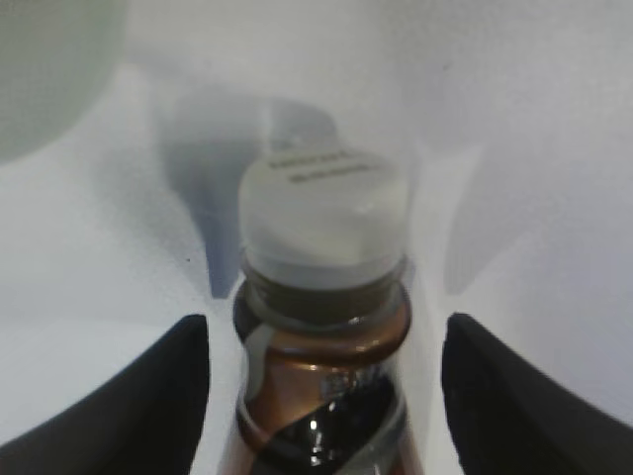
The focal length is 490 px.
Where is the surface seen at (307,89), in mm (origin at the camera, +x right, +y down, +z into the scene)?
(-2, -29, 107)

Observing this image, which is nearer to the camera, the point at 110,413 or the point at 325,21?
the point at 110,413

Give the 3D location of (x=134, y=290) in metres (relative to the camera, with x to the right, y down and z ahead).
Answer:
(-0.049, 0.018, 0.130)

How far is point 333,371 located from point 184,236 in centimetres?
5.6

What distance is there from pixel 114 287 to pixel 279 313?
0.201 ft

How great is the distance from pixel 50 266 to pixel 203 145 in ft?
0.176

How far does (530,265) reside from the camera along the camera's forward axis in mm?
128

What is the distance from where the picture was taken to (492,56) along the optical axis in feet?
0.341

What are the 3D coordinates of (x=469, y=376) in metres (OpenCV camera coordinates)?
(0.031, 0.031, 0.099)

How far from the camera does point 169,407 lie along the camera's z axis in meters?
0.092

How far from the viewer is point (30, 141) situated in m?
0.112

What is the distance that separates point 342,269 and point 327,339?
1.3cm

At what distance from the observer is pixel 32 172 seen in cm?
11.5

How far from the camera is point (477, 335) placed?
10.2 centimetres

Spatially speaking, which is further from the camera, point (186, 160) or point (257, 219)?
point (186, 160)

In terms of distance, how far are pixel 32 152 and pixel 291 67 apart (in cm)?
6.3

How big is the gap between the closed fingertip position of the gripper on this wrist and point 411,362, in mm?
35

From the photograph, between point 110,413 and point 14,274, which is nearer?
point 110,413

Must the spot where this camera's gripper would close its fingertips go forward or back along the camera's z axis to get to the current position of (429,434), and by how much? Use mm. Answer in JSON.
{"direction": "forward", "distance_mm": 37}

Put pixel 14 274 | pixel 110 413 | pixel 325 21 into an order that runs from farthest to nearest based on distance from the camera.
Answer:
1. pixel 14 274
2. pixel 325 21
3. pixel 110 413

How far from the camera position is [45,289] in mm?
130

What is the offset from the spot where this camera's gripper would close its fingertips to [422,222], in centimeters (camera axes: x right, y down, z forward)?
(2.4, -3.2, 0.1)

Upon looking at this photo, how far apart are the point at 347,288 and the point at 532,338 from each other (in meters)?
0.079

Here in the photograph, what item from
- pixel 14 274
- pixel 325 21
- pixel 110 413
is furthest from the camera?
pixel 14 274

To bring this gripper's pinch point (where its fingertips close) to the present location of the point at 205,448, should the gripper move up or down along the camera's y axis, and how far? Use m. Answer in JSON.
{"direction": "down", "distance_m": 0.042}

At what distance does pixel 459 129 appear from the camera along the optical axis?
0.365ft

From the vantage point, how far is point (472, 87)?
107 mm
